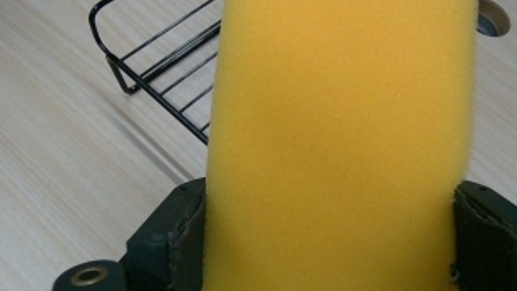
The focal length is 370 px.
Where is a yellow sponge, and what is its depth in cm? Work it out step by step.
Position in the image: (338, 146)
Endpoints: (208, 154), (466, 163)
Apparent size = √((466 − 208)² + (163 − 154)²) = 258 px
Real size ≈ 6.7 cm
Depth = focal length × real size ÷ apparent size = 370 × 6.7 ÷ 258 = 9.6 cm
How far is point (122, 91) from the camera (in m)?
0.251
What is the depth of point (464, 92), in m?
0.094
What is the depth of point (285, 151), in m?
0.093
